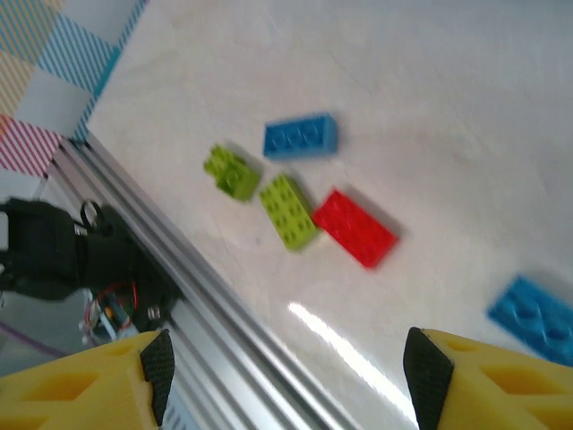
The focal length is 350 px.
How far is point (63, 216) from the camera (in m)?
0.352
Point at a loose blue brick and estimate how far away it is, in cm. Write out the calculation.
Position in the image: (300, 137)
Endpoints: (264, 141), (338, 133)
Size in pixels = sqrt((338 - 264)**2 + (141 - 133)**2) = 74 px
Actual size ~ 6.8 cm
Depth = focal length * actual size / size in pixels = 350 * 6.8 / 74 = 32.2 cm
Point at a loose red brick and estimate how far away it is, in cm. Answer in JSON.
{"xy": [353, 227], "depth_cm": 26.3}
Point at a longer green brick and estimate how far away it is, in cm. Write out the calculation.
Position in the image: (288, 210)
Endpoints: (272, 180), (307, 245)
Size in pixels = sqrt((307 - 272)**2 + (245 - 180)**2) = 74 px
Actual size ~ 6.5 cm
Depth = focal length * actual size / size in pixels = 350 * 6.5 / 74 = 30.7 cm
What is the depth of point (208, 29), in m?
0.433
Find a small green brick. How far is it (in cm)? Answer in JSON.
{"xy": [231, 170], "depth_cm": 34.1}
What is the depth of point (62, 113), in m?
0.580
